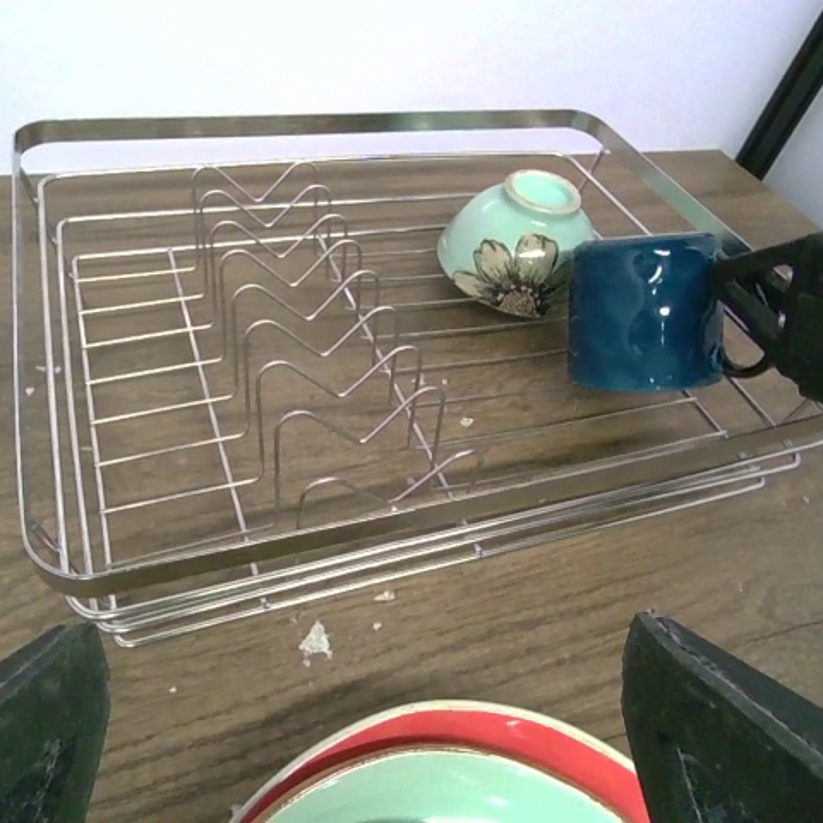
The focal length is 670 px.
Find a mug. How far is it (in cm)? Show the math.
Position in the image: (645, 330)
Opposite edges: (645, 237), (645, 390)
Size in pixels = 390 - 237 = 153 px
Real size ≈ 8.4 cm
Depth = focal length × real size / size in pixels = 670 × 8.4 / 153 = 36.8 cm
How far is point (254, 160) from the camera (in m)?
0.60
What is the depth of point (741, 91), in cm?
71.7
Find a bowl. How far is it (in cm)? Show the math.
Position in the image: (503, 249)
Opposite edges: (489, 306), (543, 172)
Size in pixels = √((543 - 489)² + (306 - 172)²) = 144 px
Real size ≈ 10.3 cm
Depth = focal length × real size / size in pixels = 670 × 10.3 / 144 = 47.9 cm
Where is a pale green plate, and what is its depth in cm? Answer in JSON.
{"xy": [415, 784], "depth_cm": 23.5}
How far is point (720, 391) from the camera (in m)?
0.48
